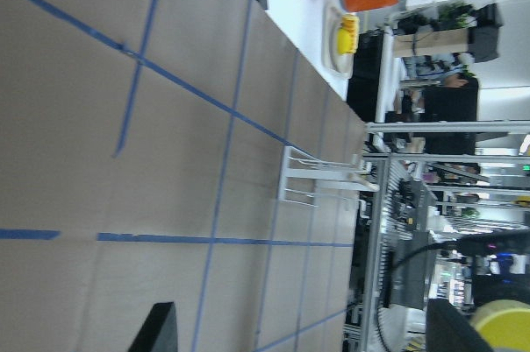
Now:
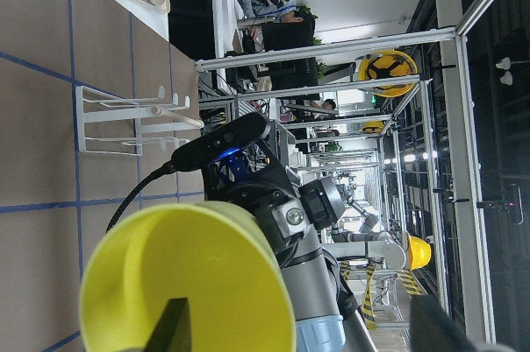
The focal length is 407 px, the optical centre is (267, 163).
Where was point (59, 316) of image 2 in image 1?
[244, 335]
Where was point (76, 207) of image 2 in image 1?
[269, 245]
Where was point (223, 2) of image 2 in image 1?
[391, 65]
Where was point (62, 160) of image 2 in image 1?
[268, 206]
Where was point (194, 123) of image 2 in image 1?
[371, 186]
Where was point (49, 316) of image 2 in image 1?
[239, 333]
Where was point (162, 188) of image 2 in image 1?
[324, 237]
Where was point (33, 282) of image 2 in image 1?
[235, 302]
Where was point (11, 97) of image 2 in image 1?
[249, 154]
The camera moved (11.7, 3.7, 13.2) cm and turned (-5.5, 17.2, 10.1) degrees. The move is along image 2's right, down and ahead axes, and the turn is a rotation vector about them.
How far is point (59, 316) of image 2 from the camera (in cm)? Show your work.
In image 1: (244, 335)
Lens distortion: small
Corrected for the turn = (244, 335) rotated by (5.5, -17.2, -10.1) degrees = (148, 310)
Parallax in x = 148 - 59 = 89 px
Pixels from centre = 148 - 267 = -119 px
Depth = (focal length * move right - pixels from centre * move ahead) / parallax = (407 * 11.7 - (-119) * 13.2) / 89 = (4761.9 - (-1570.8)) / 89 = 6332.7 / 89 = 71.2 cm
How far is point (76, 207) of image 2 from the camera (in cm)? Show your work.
In image 1: (269, 245)
Lens distortion: small
Corrected for the turn = (269, 245) rotated by (5.5, -17.2, -10.1) degrees = (156, 217)
Parallax in x = 156 - 76 = 80 px
Pixels from centre = 156 - 267 = -111 px
Depth = (focal length * move right - pixels from centre * move ahead) / parallax = (407 * 11.7 - (-111) * 13.2) / 80 = (4761.9 - (-1465.2)) / 80 = 6227.1 / 80 = 77.8 cm
